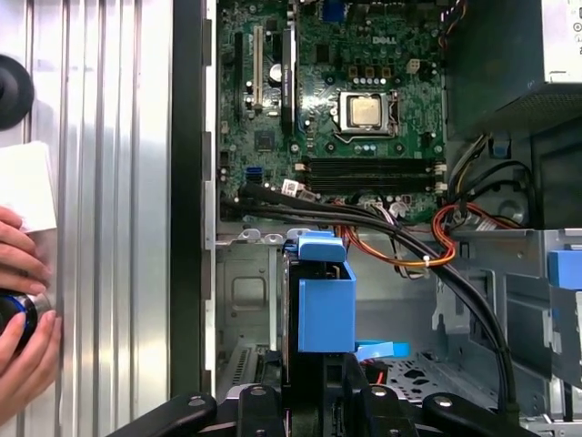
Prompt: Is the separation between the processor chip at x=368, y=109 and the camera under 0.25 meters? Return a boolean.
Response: false

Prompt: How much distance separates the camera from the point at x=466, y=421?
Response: The depth is 0.095 meters.

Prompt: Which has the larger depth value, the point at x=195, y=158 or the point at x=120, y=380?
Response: Farther: the point at x=120, y=380

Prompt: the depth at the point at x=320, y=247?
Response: Maybe 0.124 meters.

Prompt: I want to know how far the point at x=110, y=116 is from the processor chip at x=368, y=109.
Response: ~0.285 meters

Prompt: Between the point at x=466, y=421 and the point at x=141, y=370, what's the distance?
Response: About 0.375 meters, straight-line.

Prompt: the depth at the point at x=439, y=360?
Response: Roughly 0.386 meters.

